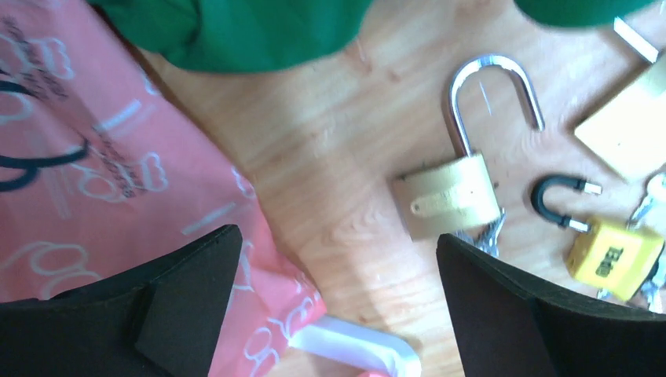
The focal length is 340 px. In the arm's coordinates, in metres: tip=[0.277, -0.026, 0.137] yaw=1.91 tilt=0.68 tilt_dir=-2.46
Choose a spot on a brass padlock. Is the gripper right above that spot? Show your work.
Brass padlock: pixel (444, 195)
Where the gripper would land: (380, 180)
Offset right in the image: about 0.048 m
Offset up in the image: about -0.004 m
Image right, in the arm's axes = (cos(yaw), sin(yaw)) = (cos(1.91), sin(1.91)) = (-0.333, 0.943)
Image up, in the arm's axes = (-sin(yaw), cos(yaw)) = (-0.943, -0.333)
Move = offset right * image right + offset up * image up = 0.048 * (-0.333, 0.943) + (-0.004) * (-0.943, -0.333) = (-0.012, 0.047) m
Goal = tip + move = (0.277, -0.026) + (-0.012, 0.047) = (0.265, 0.021) m
Distance to move = sqrt((-0.012)^2 + 0.047^2) = 0.049 m
Lined up (within 0.02 m)? 0.049 >= 0.02, so no
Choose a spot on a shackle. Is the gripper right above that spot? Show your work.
Shackle: pixel (486, 60)
Where the gripper would land: (380, 180)
Offset right in the image: about 0.067 m
Offset up in the image: about 0.088 m
Image right, in the arm's axes = (cos(yaw), sin(yaw)) = (cos(1.91), sin(1.91)) = (-0.333, 0.943)
Image up, in the arm's axes = (-sin(yaw), cos(yaw)) = (-0.943, -0.333)
Move = offset right * image right + offset up * image up = 0.067 * (-0.333, 0.943) + 0.088 * (-0.943, -0.333) = (-0.105, 0.034) m
Goal = tip + move = (0.277, -0.026) + (-0.105, 0.034) = (0.172, 0.008) m
Distance to move = sqrt((-0.105)^2 + 0.034^2) = 0.110 m
Lined up (within 0.02 m)? 0.110 >= 0.02, so no
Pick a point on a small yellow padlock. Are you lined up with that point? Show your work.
Small yellow padlock: pixel (611, 259)
Where the gripper would land: (380, 180)
Offset right in the image: about 0.154 m
Offset up in the image: about -0.035 m
Image right, in the arm's axes = (cos(yaw), sin(yaw)) = (cos(1.91), sin(1.91)) = (-0.333, 0.943)
Image up, in the arm's axes = (-sin(yaw), cos(yaw)) = (-0.943, -0.333)
Move = offset right * image right + offset up * image up = 0.154 * (-0.333, 0.943) + (-0.035) * (-0.943, -0.333) = (-0.018, 0.157) m
Goal = tip + move = (0.277, -0.026) + (-0.018, 0.157) = (0.259, 0.131) m
Distance to move = sqrt((-0.018)^2 + 0.157^2) = 0.158 m
Lined up (within 0.02 m)? 0.158 >= 0.02, so no
